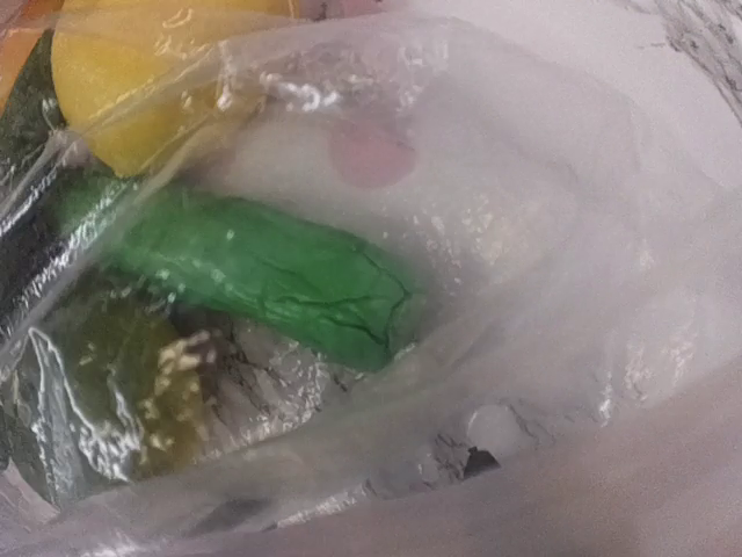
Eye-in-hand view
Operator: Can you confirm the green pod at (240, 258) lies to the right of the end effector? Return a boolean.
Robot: False
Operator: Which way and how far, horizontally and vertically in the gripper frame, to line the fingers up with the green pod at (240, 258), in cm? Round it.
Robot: 3 cm left, 5 cm up.
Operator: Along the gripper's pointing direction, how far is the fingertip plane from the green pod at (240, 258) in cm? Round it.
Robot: 3 cm.
